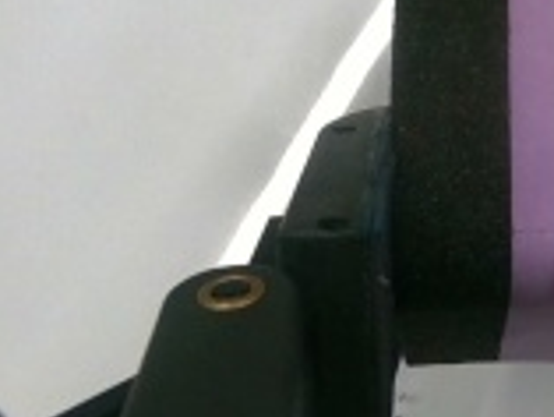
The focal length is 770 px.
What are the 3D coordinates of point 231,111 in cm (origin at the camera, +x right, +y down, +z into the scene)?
(-1.1, -2.5, 20.7)

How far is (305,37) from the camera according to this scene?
21.4cm

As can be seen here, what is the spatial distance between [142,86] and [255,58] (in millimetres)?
30

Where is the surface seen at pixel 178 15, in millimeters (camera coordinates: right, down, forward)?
(-26, -53, 225)

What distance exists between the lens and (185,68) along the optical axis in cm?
21.6

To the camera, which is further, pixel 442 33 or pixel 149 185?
pixel 149 185

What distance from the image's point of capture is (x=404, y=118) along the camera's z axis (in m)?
0.100

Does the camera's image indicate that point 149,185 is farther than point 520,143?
Yes

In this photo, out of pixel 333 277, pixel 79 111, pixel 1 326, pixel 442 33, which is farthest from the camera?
pixel 79 111

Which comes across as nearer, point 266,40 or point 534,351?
point 534,351

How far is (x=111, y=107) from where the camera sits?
0.215 m

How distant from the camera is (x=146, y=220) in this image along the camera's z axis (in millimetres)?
197

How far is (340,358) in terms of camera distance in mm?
83

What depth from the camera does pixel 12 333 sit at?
0.190m

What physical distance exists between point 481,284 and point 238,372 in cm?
3.9

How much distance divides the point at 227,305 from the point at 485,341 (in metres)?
0.041

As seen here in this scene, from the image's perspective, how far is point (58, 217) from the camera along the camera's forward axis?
20.2 cm

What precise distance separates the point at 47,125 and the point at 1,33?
36 mm

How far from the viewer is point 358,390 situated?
0.276 feet

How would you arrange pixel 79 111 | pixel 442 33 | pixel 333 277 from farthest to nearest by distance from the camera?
pixel 79 111, pixel 442 33, pixel 333 277

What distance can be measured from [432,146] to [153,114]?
0.124m

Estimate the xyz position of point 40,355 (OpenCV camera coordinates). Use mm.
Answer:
(-51, 33, 186)

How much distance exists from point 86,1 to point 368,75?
0.277 feet
